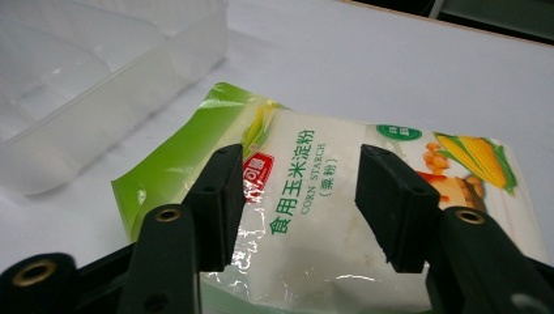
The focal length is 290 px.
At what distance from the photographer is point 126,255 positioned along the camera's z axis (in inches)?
2.56

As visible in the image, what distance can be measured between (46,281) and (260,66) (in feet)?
0.839

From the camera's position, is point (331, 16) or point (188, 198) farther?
point (331, 16)

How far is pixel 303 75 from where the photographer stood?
0.270m

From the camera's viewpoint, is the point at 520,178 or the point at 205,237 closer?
the point at 205,237

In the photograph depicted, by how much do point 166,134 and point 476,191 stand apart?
0.650 ft

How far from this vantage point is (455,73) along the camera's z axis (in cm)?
27.4

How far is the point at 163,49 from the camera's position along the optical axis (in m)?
0.198

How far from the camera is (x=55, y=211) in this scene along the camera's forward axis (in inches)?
6.78

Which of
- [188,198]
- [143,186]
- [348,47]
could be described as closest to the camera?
[188,198]

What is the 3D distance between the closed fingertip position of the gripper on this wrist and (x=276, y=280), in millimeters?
51

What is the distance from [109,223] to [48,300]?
0.437 ft

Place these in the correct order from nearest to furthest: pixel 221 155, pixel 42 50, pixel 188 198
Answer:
pixel 188 198
pixel 221 155
pixel 42 50

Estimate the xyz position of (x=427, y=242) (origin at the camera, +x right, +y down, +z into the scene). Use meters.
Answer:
(0.039, 0.022, 0.073)

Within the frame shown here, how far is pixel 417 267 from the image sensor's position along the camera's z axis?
76mm

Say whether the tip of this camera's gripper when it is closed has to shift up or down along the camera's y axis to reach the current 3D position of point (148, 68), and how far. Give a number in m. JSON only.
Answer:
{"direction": "up", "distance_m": 0.067}

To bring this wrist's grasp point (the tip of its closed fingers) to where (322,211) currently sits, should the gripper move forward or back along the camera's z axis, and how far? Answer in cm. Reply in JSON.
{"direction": "forward", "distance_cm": 2.8}

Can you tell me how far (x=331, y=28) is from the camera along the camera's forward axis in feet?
1.100

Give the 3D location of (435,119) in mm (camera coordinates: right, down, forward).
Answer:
(130, -30, 231)

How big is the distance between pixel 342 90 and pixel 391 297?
184mm

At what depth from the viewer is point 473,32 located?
13.11 inches

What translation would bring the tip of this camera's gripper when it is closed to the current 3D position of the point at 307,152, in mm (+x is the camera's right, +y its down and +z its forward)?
(10, -9, 57)

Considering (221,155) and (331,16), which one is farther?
(331,16)

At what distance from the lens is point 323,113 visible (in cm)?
23.5

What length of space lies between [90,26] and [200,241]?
0.290 metres

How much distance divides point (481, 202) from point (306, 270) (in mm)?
82

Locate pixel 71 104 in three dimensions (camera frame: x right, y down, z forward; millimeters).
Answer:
(-116, -30, 160)
